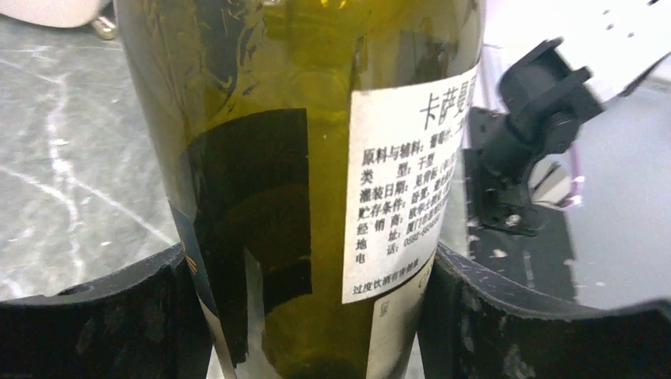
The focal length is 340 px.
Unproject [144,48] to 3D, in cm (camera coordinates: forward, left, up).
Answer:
(5.8, 3.3, 2.4)

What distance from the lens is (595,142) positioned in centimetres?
50.1

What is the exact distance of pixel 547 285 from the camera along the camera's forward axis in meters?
0.351

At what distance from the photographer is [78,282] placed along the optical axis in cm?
28.4

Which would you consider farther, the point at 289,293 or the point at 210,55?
the point at 289,293

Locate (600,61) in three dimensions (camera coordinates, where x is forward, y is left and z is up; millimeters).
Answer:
(294, -230, 111)

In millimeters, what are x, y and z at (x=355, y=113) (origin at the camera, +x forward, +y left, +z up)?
(56, -3, 13)

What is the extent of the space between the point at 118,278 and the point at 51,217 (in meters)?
0.310

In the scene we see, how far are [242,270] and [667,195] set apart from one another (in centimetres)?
60.3

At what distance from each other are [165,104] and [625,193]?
0.565 meters

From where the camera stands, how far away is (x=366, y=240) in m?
0.069

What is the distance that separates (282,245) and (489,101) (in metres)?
0.531

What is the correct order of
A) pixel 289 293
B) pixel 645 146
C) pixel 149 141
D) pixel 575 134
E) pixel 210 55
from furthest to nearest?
pixel 645 146
pixel 149 141
pixel 575 134
pixel 289 293
pixel 210 55

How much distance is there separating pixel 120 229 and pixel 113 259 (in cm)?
2.9

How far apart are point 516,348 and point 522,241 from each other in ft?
1.152

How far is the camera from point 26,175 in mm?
333

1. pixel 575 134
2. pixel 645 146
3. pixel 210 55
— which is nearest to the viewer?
pixel 210 55

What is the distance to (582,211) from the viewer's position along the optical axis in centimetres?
41.7

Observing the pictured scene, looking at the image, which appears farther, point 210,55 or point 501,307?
point 501,307

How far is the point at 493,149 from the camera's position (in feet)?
1.354

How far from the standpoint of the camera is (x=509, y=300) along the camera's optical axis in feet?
0.252

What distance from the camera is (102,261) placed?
297 millimetres

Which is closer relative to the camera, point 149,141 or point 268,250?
point 268,250
